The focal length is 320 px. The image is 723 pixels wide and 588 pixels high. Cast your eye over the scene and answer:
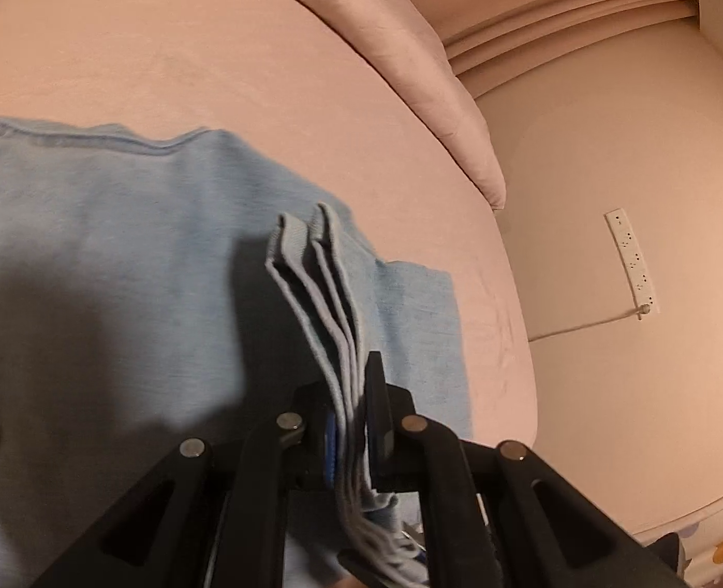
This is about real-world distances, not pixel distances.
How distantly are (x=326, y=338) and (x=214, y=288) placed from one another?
5.5cm

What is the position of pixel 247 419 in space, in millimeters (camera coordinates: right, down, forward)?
(-45, 50, 114)

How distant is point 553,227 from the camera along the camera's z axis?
106.4 cm

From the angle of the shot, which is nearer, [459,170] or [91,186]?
[91,186]

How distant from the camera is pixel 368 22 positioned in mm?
320

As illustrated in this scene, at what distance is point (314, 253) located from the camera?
0.12m

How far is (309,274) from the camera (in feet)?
0.38

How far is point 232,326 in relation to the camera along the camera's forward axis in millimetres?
127

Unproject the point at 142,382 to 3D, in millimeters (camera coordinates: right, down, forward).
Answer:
(-78, 33, 92)

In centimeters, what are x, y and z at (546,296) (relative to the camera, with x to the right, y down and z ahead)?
(69.5, 1.4, 105.7)

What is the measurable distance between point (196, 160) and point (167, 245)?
0.04m

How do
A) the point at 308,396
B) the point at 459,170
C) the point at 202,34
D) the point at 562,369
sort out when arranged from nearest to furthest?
1. the point at 308,396
2. the point at 202,34
3. the point at 459,170
4. the point at 562,369

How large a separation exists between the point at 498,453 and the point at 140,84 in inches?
8.57

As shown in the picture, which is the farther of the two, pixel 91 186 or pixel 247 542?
pixel 91 186

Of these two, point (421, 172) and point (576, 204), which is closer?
point (421, 172)

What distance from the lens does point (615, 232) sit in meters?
0.92

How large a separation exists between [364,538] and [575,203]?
1.32m

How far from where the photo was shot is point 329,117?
254 millimetres

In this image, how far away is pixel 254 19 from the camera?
0.20 metres

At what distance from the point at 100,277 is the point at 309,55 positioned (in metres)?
0.30

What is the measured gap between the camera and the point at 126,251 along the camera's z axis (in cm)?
9.6

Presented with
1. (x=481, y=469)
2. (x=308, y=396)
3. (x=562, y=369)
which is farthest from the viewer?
(x=562, y=369)

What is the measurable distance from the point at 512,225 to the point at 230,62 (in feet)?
4.02
